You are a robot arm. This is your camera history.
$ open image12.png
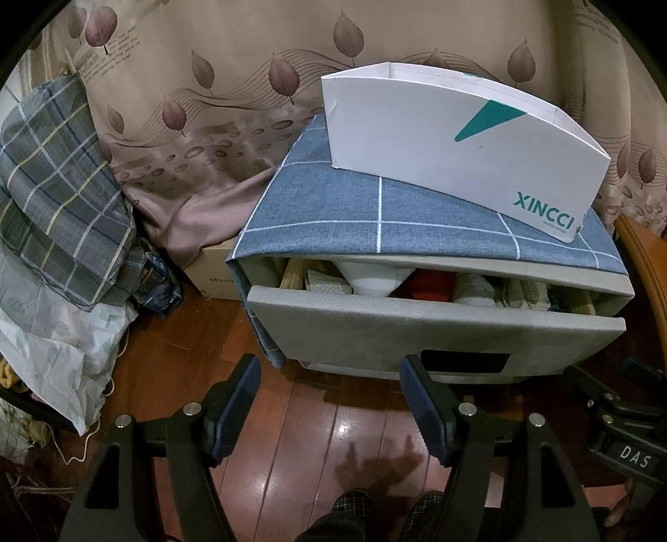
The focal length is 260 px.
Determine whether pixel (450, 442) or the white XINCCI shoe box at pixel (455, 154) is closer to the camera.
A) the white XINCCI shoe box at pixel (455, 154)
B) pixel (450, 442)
B) pixel (450, 442)

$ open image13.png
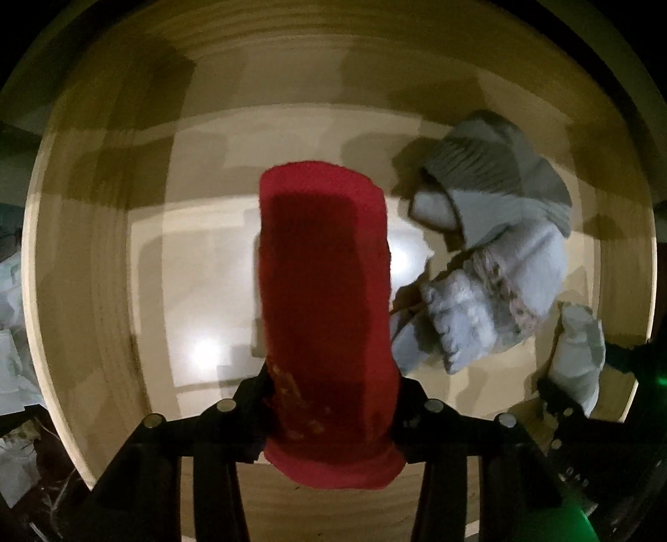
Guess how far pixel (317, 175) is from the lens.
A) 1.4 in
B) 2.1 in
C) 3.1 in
C) 3.1 in

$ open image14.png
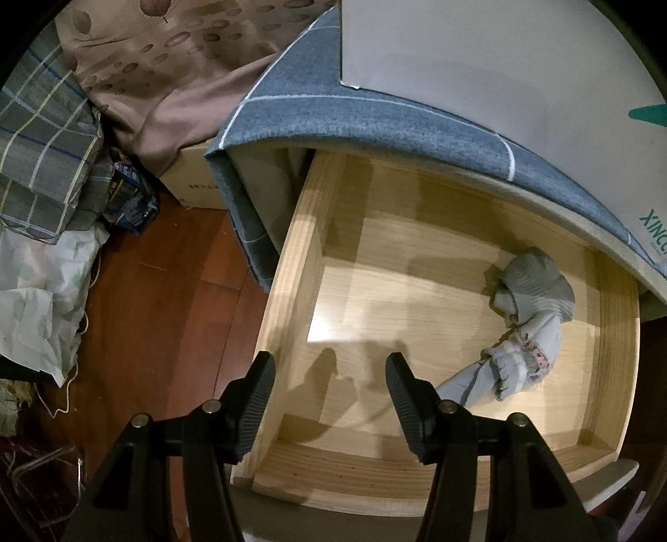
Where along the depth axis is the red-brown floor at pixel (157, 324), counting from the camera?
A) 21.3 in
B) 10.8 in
A) 21.3 in

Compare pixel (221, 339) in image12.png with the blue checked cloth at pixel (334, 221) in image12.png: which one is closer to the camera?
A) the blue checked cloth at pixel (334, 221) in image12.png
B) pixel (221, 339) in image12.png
A) the blue checked cloth at pixel (334, 221) in image12.png

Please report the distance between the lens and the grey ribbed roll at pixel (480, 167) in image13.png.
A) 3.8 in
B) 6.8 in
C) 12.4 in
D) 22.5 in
A) 3.8 in

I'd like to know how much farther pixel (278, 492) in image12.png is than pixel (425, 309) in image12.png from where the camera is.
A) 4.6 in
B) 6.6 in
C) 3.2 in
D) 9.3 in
D) 9.3 in

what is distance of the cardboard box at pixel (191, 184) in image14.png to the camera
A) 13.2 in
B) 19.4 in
B) 19.4 in

